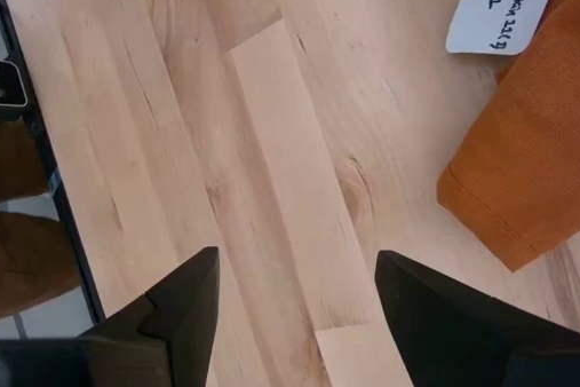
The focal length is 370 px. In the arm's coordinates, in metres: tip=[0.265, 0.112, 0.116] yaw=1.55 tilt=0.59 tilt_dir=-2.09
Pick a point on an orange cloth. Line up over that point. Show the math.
Orange cloth: pixel (534, 176)
Going straight down, the gripper lands at: (383, 219)
Gap right in the picture ≈ 0.066 m
Gap up in the picture ≈ 0.026 m
Picture right, in the arm's axes = (cos(yaw), sin(yaw)) = (cos(1.55), sin(1.55)) = (0.021, 1.000)
Picture up, in the arm's axes = (-sin(yaw), cos(yaw)) = (-1.000, 0.021)
Move = gap right * picture right + gap up * picture up = 0.066 * (0.021, 1.000) + 0.026 * (-1.000, 0.021) = (-0.025, 0.067) m
Target = tip + move = (0.265, 0.112) + (-0.025, 0.067) = (0.240, 0.179) m
Distance to move = sqrt((-0.025)^2 + 0.067^2) = 0.072 m
Lined up to begin with (within 0.02 m)? 0.072 >= 0.02, so no
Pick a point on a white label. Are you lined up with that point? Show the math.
White label: pixel (497, 17)
Going straight down, the gripper lands at: (383, 219)
Gap right in the picture ≈ 0.050 m
Gap up in the picture ≈ 0.096 m
Picture right, in the arm's axes = (cos(yaw), sin(yaw)) = (cos(1.55), sin(1.55)) = (0.021, 1.000)
Picture up, in the arm's axes = (-sin(yaw), cos(yaw)) = (-1.000, 0.021)
Move = gap right * picture right + gap up * picture up = 0.050 * (0.021, 1.000) + 0.096 * (-1.000, 0.021) = (-0.095, 0.052) m
Target = tip + move = (0.265, 0.112) + (-0.095, 0.052) = (0.170, 0.164) m
Distance to move = sqrt((-0.095)^2 + 0.052^2) = 0.108 m
Lined up (within 0.02 m)? 0.108 >= 0.02, so no
